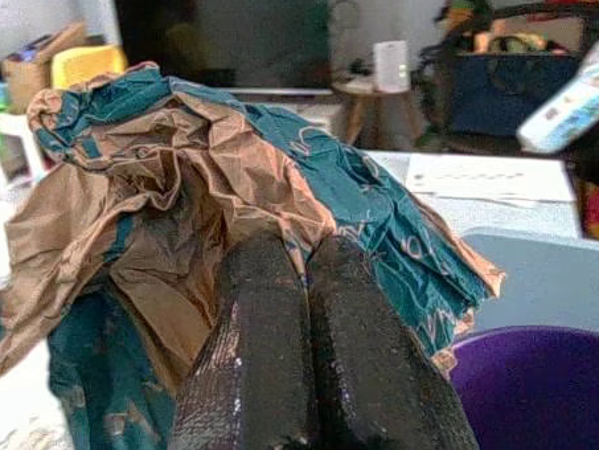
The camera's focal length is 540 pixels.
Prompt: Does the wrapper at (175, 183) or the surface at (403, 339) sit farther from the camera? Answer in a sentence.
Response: It's the wrapper at (175, 183).

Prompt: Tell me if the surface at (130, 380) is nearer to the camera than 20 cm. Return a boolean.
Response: True

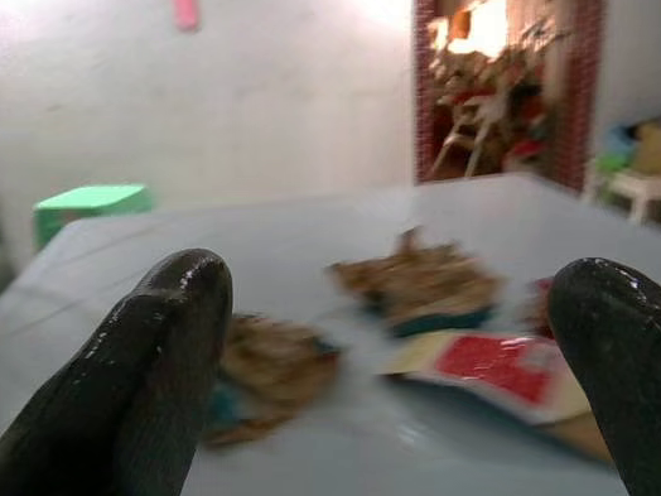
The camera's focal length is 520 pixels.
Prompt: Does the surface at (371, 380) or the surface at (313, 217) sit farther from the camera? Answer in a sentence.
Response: It's the surface at (313, 217).

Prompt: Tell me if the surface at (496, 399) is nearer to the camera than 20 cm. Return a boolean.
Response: False

